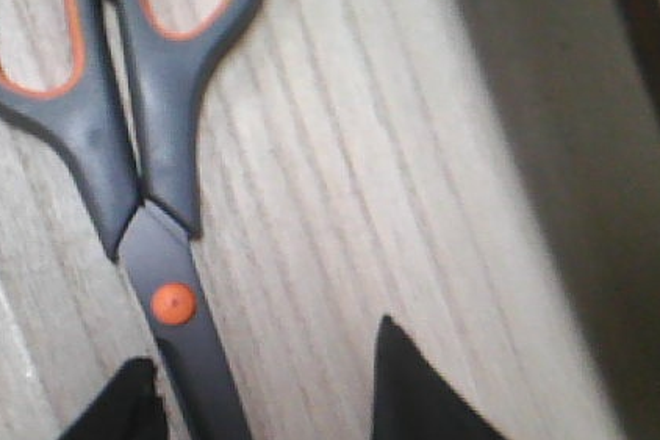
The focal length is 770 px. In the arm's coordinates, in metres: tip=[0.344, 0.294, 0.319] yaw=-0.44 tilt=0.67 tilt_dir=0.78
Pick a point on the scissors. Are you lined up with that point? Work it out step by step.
Scissors: at (144, 209)
Where the gripper would land if it went straight down: (197, 412)
Error right in the image ≈ -0.014 m
Error up in the image ≈ 0.048 m
Image right, in the arm's axes = (cos(yaw), sin(yaw)) = (cos(-0.44), sin(-0.44)) = (0.905, -0.426)
Image up, in the arm's axes = (-sin(yaw), cos(yaw)) = (0.426, 0.905)
Move = error right * image right + error up * image up = -0.014 * (0.905, -0.426) + 0.048 * (0.426, 0.905) = (0.008, 0.049) m
Goal = tip + move = (0.344, 0.294) + (0.008, 0.049) = (0.352, 0.343) m
Distance to move = sqrt(0.008^2 + 0.049^2) = 0.050 m
Lined up (within 0.02 m)? 0.050 >= 0.02, so no
